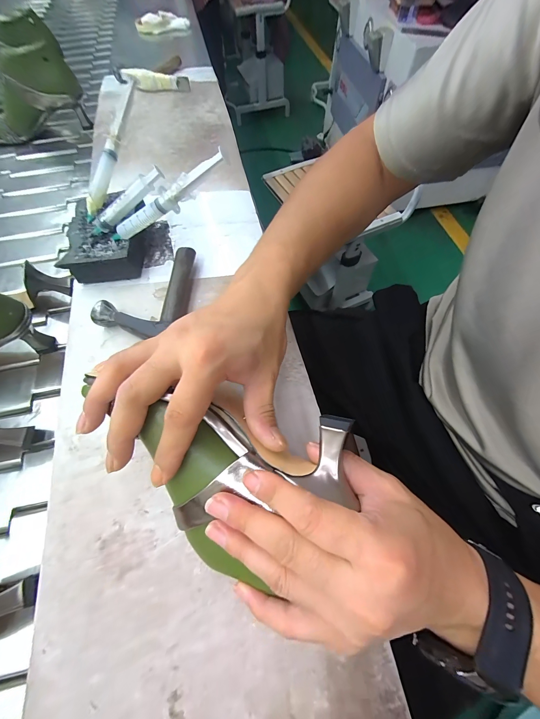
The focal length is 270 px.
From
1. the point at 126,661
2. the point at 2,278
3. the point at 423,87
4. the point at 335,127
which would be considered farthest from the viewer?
the point at 335,127

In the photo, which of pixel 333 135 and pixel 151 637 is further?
pixel 333 135

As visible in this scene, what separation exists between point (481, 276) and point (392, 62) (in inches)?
51.41

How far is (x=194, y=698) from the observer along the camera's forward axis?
0.585 feet

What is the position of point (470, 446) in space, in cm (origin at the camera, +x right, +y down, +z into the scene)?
(20.9, 9.1, 28.1)

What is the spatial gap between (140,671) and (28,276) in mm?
432

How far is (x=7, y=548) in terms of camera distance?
0.263m

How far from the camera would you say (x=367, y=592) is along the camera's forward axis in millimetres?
134

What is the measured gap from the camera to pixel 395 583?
0.129 meters

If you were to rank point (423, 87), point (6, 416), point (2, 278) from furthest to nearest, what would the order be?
point (2, 278)
point (6, 416)
point (423, 87)

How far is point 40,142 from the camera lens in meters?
0.604

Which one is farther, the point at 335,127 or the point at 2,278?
the point at 335,127

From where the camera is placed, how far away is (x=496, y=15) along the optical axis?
18.4cm

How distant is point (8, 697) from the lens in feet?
0.715

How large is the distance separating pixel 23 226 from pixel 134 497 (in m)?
0.521

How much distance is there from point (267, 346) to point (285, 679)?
22.5 centimetres

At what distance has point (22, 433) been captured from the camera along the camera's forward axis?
0.292m

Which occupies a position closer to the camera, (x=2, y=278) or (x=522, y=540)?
(x=522, y=540)

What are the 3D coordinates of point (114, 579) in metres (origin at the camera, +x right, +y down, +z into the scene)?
(-0.120, 0.169, 0.207)

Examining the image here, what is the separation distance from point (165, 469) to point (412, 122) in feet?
1.133

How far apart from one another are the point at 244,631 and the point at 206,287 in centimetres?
32.3

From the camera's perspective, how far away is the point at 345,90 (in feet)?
4.409

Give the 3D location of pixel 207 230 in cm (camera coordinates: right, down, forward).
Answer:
(-8.8, -18.2, 37.8)
